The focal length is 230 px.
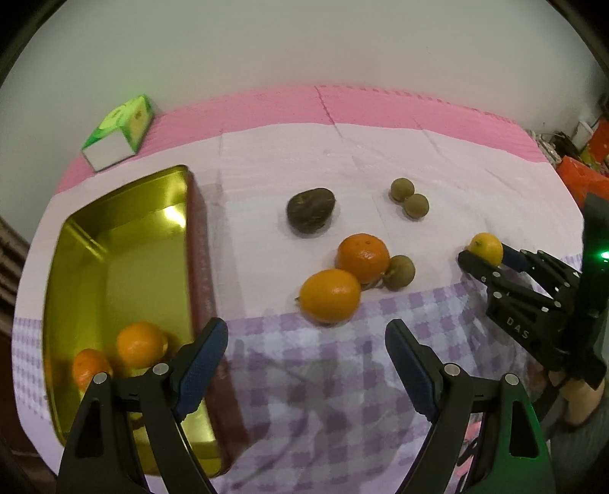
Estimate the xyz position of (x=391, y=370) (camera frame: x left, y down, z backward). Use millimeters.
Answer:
(-63, 82, -147)

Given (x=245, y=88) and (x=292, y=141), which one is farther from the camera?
(x=245, y=88)

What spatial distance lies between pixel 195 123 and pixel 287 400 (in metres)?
0.385

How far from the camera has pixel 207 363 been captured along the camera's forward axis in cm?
8.4

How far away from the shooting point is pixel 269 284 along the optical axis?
178 mm

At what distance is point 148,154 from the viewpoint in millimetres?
269

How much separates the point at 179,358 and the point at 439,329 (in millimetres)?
181

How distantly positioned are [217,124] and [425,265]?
0.329m

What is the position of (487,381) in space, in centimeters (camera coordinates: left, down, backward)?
(-7.0, 4.8, -6.0)

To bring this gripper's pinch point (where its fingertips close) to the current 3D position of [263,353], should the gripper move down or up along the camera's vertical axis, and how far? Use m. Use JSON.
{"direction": "down", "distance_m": 0.034}

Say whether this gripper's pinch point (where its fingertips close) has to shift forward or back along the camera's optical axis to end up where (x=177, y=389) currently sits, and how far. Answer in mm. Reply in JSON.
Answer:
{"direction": "back", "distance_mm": 70}

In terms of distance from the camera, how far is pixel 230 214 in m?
0.210

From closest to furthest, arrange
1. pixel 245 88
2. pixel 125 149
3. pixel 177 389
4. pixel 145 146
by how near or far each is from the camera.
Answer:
pixel 177 389
pixel 125 149
pixel 145 146
pixel 245 88

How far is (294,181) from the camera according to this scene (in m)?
0.230

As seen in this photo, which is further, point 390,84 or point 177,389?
point 390,84

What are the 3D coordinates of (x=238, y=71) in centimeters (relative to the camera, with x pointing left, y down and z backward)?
(11.7, -32.4, -30.1)

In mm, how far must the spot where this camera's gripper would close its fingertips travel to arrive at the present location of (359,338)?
54

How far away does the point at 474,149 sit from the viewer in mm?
288

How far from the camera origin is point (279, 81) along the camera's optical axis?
1.099 feet

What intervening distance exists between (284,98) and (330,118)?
0.101 meters

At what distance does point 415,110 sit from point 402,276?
13.77 inches

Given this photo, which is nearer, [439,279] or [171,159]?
[439,279]

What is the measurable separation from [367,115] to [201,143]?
0.248 metres

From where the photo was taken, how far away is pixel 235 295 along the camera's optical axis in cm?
17.4

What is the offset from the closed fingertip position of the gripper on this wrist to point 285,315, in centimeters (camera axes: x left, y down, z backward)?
(1.4, 0.8, -3.6)

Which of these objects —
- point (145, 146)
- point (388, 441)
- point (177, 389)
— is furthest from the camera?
point (145, 146)

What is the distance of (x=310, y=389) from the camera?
14.2cm
